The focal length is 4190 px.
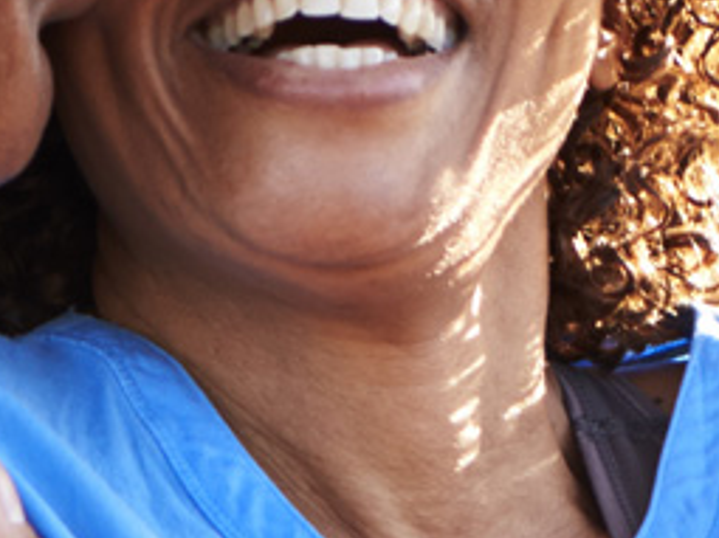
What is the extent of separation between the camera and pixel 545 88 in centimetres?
176

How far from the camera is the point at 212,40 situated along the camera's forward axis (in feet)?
5.47

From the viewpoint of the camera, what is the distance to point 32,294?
6.18 ft

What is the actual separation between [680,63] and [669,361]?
0.15 meters

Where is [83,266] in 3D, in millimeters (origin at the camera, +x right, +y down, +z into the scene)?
(-120, -1, 1873)

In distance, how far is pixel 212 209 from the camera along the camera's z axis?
170 cm

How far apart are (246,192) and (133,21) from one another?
0.28 feet

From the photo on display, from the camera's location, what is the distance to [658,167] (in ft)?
6.44

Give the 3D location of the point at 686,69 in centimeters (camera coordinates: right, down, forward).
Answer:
(14, -9, 195)

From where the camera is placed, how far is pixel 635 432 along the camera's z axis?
1939 millimetres

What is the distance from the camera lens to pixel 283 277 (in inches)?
68.6

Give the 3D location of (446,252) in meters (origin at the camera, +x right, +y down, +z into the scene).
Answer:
(0.03, -0.01, 1.75)

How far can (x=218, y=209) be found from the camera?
5.56 ft

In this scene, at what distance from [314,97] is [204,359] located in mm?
180

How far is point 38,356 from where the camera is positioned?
5.80 feet

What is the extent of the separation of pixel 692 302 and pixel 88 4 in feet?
1.59
